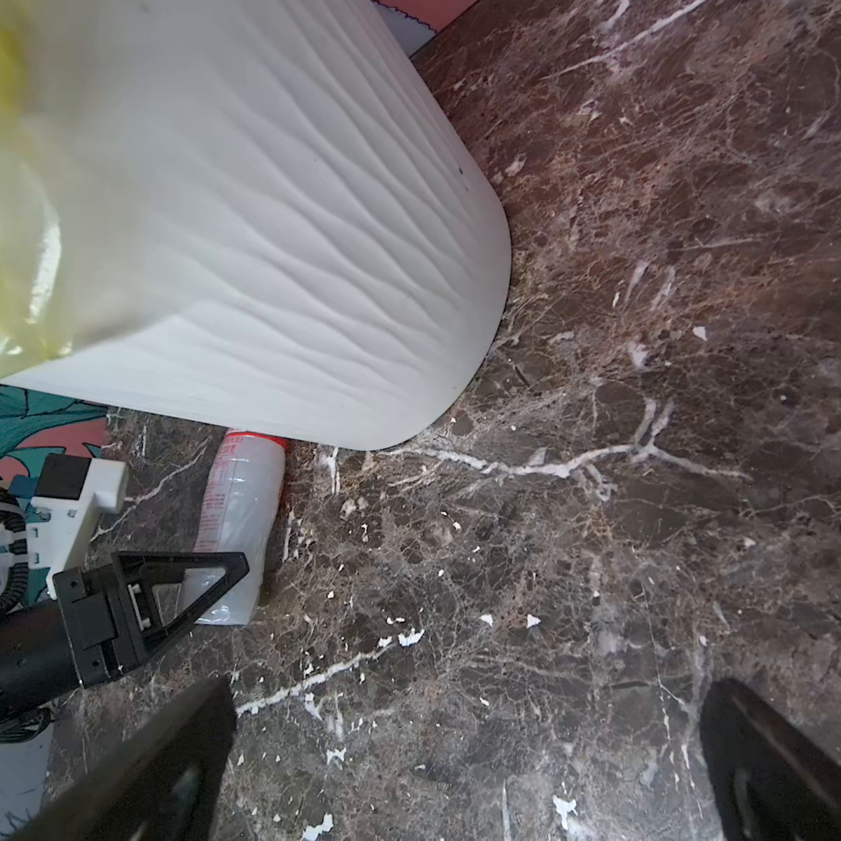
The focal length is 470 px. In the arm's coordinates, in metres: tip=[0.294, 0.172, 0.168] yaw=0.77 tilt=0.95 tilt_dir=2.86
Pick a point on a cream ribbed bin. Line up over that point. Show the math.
Cream ribbed bin: at (270, 254)
Where the gripper would land: (661, 647)
Offset right in the image ≈ -0.086 m
Offset up in the image ≈ 0.134 m
Image right, in the arm's axes = (cos(yaw), sin(yaw)) = (cos(0.77), sin(0.77)) = (0.718, 0.696)
Image up, in the arm's axes = (-sin(yaw), cos(yaw)) = (-0.696, 0.718)
Move = offset right × image right + offset up × image up = -0.086 × (0.718, 0.696) + 0.134 × (-0.696, 0.718) = (-0.155, 0.036) m
New position = tip + move = (0.294, 0.172) + (-0.155, 0.036) = (0.139, 0.208) m
Length of the move = √((-0.155)² + 0.036²) = 0.159 m
Lined up before the move (within 0.02 m)? 0.159 ≥ 0.02, so no
